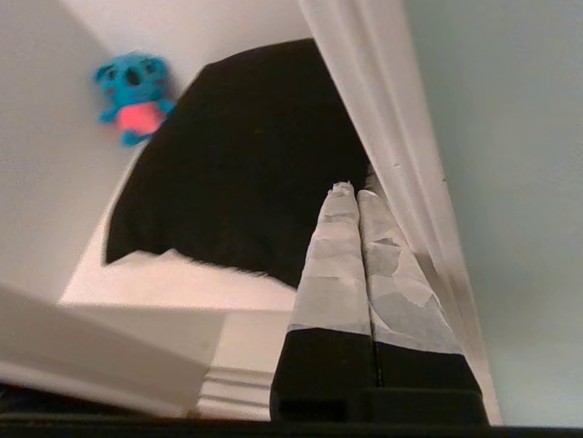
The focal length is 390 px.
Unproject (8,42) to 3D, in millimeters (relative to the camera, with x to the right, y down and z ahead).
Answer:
(-433, -272, 631)

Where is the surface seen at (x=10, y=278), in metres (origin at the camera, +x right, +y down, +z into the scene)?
(-0.433, 0.091, 0.631)

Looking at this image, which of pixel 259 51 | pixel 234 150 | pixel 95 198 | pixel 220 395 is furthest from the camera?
pixel 220 395

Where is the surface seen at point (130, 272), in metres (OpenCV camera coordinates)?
(-0.260, 0.087, 0.654)

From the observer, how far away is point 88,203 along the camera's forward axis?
0.731 metres

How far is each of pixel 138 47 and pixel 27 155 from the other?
0.915 ft

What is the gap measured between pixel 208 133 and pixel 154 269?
0.236 metres

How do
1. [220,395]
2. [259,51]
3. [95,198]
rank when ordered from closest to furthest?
1. [259,51]
2. [95,198]
3. [220,395]

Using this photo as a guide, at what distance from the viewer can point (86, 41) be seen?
0.734m

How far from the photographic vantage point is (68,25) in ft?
2.322

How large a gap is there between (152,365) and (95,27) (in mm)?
678

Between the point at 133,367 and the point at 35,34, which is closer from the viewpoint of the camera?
the point at 35,34

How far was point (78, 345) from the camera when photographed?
73.5 cm

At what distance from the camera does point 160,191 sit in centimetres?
52.3

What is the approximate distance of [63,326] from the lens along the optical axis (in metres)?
0.712

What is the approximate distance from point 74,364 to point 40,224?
0.863 feet

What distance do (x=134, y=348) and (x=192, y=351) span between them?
15.1 centimetres

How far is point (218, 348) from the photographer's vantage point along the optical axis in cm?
101.1

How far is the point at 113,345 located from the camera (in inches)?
31.03

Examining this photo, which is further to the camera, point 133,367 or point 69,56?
point 133,367

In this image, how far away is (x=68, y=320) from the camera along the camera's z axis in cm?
71.8

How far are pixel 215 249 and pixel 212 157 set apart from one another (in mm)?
119

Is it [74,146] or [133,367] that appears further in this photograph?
[133,367]
